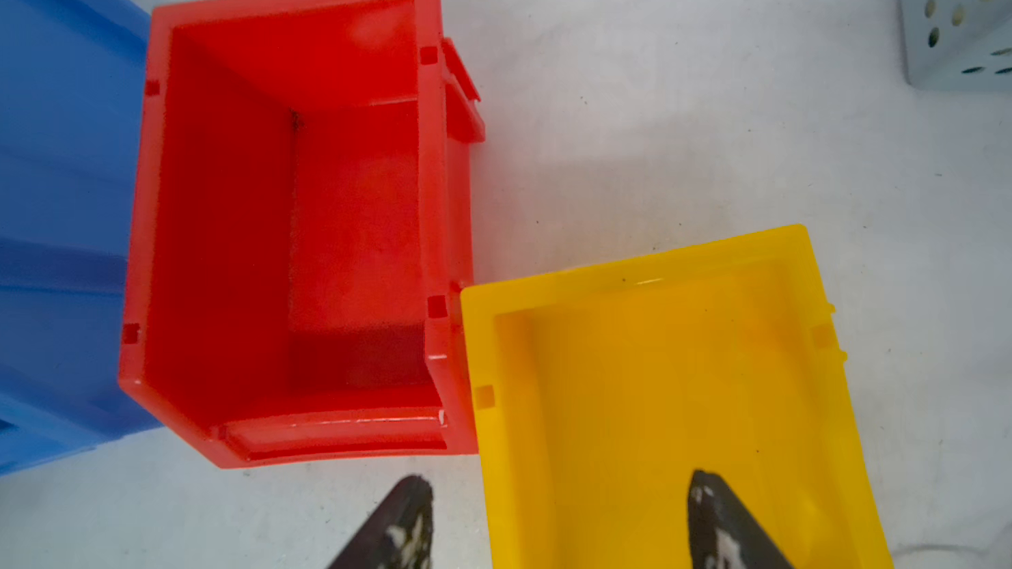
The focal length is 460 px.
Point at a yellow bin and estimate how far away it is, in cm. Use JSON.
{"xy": [657, 366], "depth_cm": 21.9}
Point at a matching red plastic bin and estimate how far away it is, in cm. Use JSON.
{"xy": [302, 266], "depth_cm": 24.1}
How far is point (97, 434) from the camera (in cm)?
16.2
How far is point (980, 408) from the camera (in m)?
0.211
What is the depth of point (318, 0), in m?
0.180
